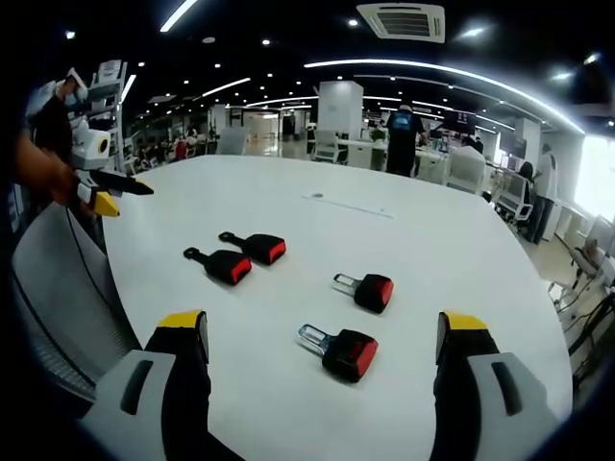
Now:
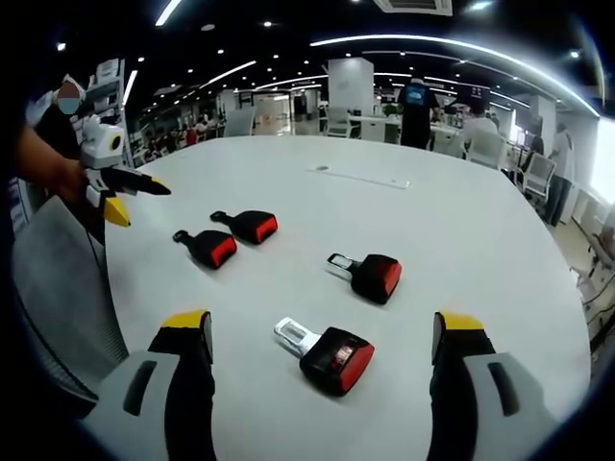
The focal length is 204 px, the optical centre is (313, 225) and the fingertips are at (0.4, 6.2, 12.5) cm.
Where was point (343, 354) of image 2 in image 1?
[357, 348]
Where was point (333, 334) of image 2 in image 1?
[347, 334]
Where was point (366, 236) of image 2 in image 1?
[362, 259]
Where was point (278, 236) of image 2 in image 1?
[286, 258]
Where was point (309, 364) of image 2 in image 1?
[332, 357]
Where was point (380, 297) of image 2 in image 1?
[377, 307]
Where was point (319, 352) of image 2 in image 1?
[336, 350]
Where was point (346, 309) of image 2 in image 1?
[351, 317]
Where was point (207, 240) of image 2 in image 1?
[224, 259]
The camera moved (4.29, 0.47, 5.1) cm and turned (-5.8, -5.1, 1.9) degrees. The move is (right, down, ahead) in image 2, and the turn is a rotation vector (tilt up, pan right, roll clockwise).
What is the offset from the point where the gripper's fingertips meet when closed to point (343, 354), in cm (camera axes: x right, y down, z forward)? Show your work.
Match in image 1: (357, 348)
Lens distortion: too large to triangulate
Depth by eye: about 13.4 cm
Right of the camera: about 2.3 cm
Down from the camera: about 10.0 cm
From the fingertips = (right, down, depth) - fingertips = (2.3, 10.0, 13.4) - (0.4, 6.2, 12.5) = (1.9, 3.8, 0.9) cm
Between the fingers? no
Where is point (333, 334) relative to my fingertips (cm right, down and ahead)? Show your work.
Match in image 1: (347, 334)
Lens distortion: too large to triangulate
Depth by eye: about 15.4 cm
Right of the camera: about 1.7 cm
Down from the camera: about 9.2 cm
From the fingertips = (right, down, depth) - fingertips = (1.7, 9.2, 15.4) - (0.4, 6.2, 12.5) = (1.3, 3.0, 2.9) cm
Between the fingers? no
